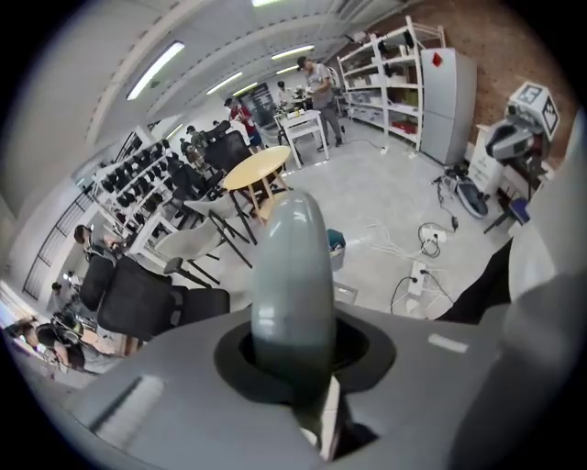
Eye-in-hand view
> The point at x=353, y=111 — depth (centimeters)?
276.8
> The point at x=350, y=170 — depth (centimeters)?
176.1
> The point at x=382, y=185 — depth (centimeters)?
139.3
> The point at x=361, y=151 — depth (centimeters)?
202.5
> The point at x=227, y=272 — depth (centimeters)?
134.2
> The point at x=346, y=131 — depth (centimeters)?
282.8
